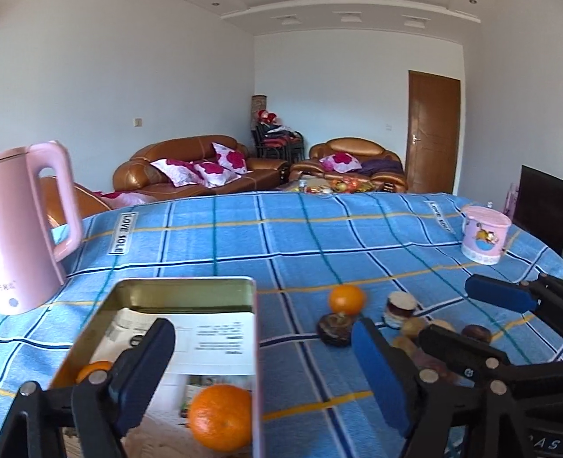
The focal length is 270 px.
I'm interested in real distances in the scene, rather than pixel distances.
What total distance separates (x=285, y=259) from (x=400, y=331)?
0.185 metres

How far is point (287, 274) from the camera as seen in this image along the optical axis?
34.2 centimetres

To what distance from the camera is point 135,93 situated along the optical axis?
2216mm

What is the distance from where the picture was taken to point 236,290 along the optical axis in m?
0.259

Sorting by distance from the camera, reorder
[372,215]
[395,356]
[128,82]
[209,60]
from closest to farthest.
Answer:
[395,356], [372,215], [128,82], [209,60]

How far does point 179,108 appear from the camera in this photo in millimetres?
2834

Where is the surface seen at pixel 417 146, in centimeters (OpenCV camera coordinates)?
(216.0, -133.2, 373.1)

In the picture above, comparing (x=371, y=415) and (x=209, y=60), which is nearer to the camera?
(x=371, y=415)

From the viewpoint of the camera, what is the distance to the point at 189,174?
7.191 feet

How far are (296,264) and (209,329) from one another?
15.9 cm

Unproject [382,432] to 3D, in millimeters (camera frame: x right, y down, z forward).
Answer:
(75, 140, 140)

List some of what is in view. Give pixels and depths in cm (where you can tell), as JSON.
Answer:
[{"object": "shallow pink-sided metal tin", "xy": [255, 372]}, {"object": "smaller orange", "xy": [89, 369]}, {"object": "bigger orange", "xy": [219, 417], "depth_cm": 12.4}, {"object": "blue checked tablecloth", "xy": [313, 240], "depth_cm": 41.5}]

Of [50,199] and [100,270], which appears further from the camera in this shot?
[50,199]

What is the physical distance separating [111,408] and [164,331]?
0.141ft

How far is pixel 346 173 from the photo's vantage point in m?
3.182

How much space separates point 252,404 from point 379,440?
9.7 centimetres

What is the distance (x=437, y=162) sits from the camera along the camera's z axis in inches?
145.19

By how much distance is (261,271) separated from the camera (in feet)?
1.140
